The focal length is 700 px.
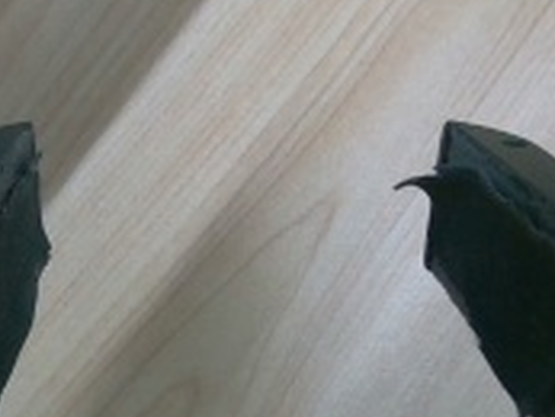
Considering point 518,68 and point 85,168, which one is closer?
point 85,168

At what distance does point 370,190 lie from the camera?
0.518 feet

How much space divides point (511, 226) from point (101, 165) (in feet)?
0.29

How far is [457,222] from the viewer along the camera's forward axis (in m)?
0.10

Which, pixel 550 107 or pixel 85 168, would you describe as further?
pixel 550 107

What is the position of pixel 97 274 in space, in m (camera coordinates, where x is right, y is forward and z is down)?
(-0.038, 0.144, 0.014)

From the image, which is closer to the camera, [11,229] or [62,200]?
[11,229]

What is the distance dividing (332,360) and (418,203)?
0.130 ft

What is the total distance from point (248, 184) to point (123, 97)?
3.4 centimetres

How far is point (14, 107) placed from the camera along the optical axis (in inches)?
5.76

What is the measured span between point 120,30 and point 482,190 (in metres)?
0.09

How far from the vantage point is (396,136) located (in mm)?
161

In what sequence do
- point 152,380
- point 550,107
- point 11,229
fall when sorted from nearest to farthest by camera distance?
1. point 11,229
2. point 152,380
3. point 550,107

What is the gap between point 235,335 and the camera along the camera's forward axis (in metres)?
0.15

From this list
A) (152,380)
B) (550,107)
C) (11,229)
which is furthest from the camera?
(550,107)

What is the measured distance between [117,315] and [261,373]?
0.106ft

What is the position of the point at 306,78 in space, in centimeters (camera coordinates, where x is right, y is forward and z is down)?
(0.6, 16.0, -3.0)

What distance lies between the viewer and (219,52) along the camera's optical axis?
157mm

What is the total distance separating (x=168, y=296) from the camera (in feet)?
0.48

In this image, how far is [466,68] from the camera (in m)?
0.17

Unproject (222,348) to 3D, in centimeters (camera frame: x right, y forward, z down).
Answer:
(-1.2, 14.7, 2.9)

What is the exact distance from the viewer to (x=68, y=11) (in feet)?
0.50
